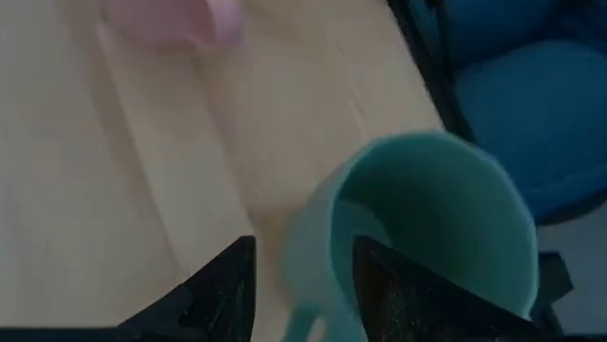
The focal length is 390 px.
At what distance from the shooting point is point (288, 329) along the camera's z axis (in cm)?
21.4

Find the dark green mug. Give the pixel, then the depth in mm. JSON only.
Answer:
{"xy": [418, 240], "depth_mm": 216}

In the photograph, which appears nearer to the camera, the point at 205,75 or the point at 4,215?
the point at 4,215

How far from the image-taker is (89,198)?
8.12 inches

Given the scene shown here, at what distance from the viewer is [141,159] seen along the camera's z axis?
220 mm

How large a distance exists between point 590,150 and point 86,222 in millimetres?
481

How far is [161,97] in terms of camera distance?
0.23 metres

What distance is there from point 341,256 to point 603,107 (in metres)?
0.36

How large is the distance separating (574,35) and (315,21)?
12.87 inches

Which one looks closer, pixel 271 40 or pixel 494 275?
pixel 494 275

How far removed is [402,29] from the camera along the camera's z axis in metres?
0.30

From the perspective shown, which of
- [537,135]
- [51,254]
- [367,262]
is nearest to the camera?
[367,262]

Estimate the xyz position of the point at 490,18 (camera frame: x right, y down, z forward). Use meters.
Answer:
(0.202, -0.165, 0.447)

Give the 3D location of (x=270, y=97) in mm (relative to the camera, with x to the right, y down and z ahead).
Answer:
(-22, -47, 255)

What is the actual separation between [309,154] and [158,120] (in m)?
0.10

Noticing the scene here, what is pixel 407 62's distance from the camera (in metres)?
0.30

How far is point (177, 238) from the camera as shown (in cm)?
21.6

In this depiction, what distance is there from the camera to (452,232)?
194 mm
